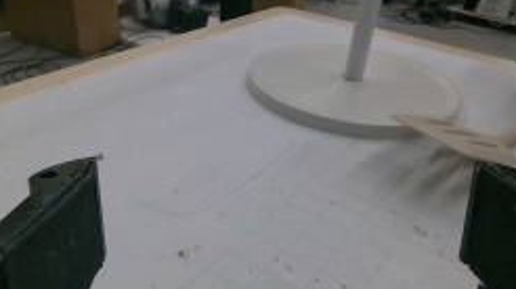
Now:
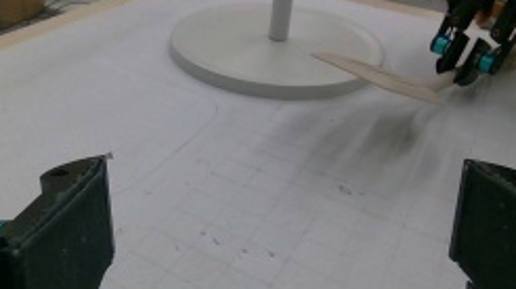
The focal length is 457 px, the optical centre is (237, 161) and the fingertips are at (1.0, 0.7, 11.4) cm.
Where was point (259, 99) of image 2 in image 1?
[333, 135]
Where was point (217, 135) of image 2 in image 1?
[291, 166]
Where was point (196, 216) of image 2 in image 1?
[269, 242]
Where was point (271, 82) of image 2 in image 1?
[346, 120]
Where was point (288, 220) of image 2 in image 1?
[361, 256]
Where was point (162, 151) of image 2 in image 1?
[238, 177]
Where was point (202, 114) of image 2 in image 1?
[277, 145]
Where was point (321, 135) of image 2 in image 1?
[397, 174]
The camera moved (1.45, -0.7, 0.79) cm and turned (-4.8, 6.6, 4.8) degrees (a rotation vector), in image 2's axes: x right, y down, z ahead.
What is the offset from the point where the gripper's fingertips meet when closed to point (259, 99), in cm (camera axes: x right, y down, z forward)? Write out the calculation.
In image 1: (333, 135)
Lens distortion: small
With the camera's turn undone = (333, 135) rotated by (4.8, -6.6, -4.8) degrees = (276, 91)
Parallax in x = 276 - 259 = 17 px
Pixels from centre = 276 - 237 = 39 px
Depth = (focal length · move right - pixels from centre · move ahead) / parallax = (457 · 1.45 - 39 · 0.79) / 17 = (662.65 - 30.81) / 17 = 631.84 / 17 = 37.2 cm
Right of the camera = (x - centre x) · depth / focal length = (259 - 237) · 37.2 / 457 = 1.8 cm
Down from the camera = (y - centre y) · depth / focal length = (99 - 161) · 37.2 / 457 = -5.0 cm
From the fingertips = (right, down, depth) - fingertips = (1.8, -5.0, 37.2) - (1.0, 0.7, 11.4) = (0.8, -5.7, 25.8) cm
Between the fingers? no
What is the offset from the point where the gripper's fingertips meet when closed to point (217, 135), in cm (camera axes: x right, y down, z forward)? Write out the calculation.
In image 1: (291, 166)
Lens distortion: small
With the camera's turn undone = (291, 166) rotated by (4.8, -6.6, -4.8) degrees = (237, 125)
Parallax in x = 237 - 217 = 20 px
Pixels from centre = 237 - 237 = 0 px
Depth = (focal length · move right - pixels from centre · move ahead) / parallax = (457 · 1.45 - 0 · 0.79) / 20 = (662.65 - 0) / 20 = 662.65 / 20 = 33.1 cm
Right of the camera = (x - centre x) · depth / focal length = (217 - 237) · 33.1 / 457 = -1.4 cm
Down from the camera = (y - centre y) · depth / focal length = (135 - 161) · 33.1 / 457 = -1.9 cm
From the fingertips = (right, down, depth) - fingertips = (-1.4, -1.9, 33.1) - (1.0, 0.7, 11.4) = (-2.4, -2.6, 21.7) cm
Between the fingers? no
